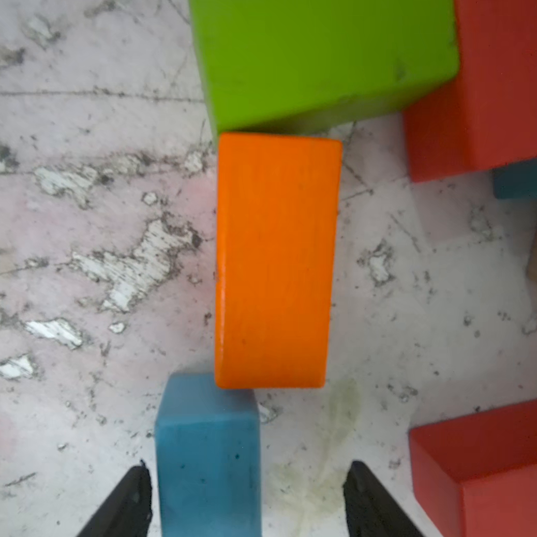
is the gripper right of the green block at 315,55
No.

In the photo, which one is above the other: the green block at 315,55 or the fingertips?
The green block at 315,55 appears above the fingertips in the photo.

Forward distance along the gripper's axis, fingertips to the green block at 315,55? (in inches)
1.2 in or so.

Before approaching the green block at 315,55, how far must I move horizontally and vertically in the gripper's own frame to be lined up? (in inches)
It's 0.6 in right and 3.8 in up in the gripper's frame.

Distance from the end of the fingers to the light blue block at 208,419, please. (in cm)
About 2.2 cm.

